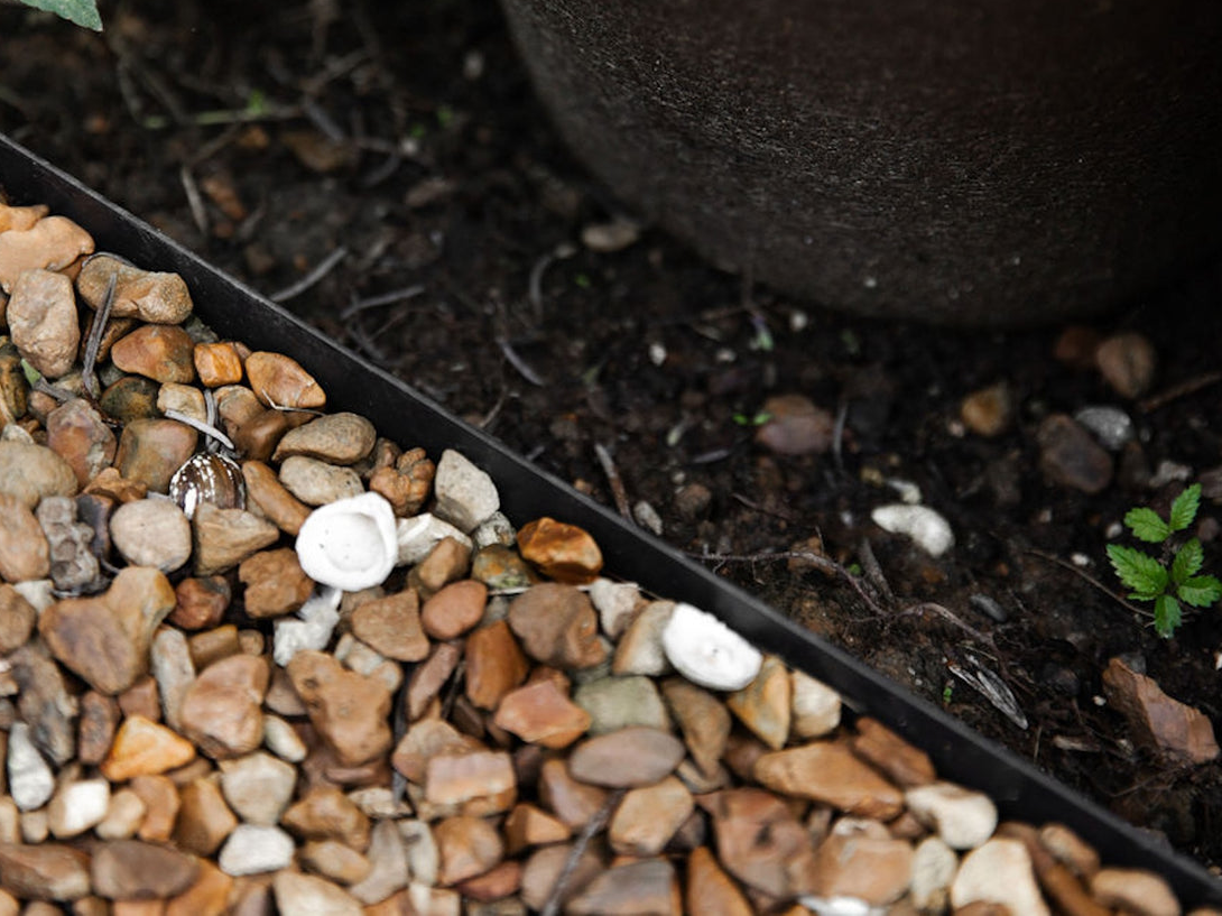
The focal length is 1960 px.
Query: What's the depth to the white shell @ (709,650)?
Result: That's 15.4 inches.
Query: Compute the real length of the pebble @ (829,779).
Result: I'd guess 1.1 inches.
Query: Regardless of distance from the camera, is the thin twig @ (815,563) or the white shell @ (709,650) bigger?
Result: the thin twig
Query: Not the length, the width: how wide is the thin twig @ (815,563)?
Result: Around 0.1 inches across.
